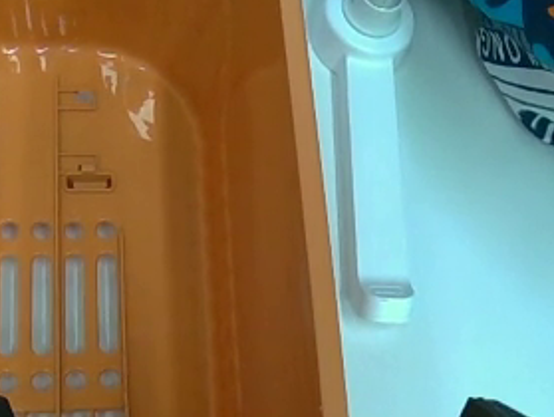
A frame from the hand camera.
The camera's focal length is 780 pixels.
From the viewpoint of this photo, point (x=408, y=185) is 46.0 cm away.
From the lens, the orange basket near (x=308, y=237) is about 25.2 cm away.
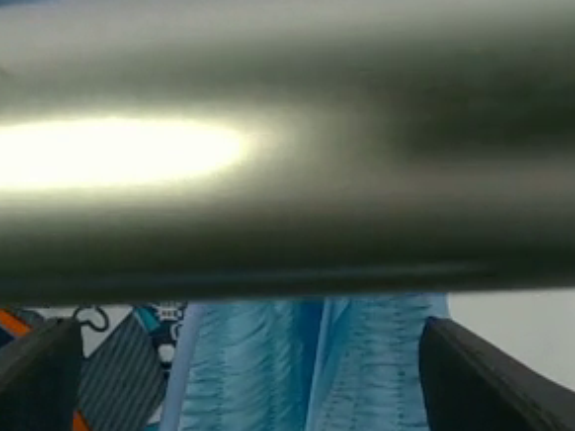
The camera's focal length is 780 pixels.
From the viewpoint of this photo, point (x=437, y=327) is 13.7 cm away.
From the lens, point (x=538, y=410) is about 9.6 cm away.
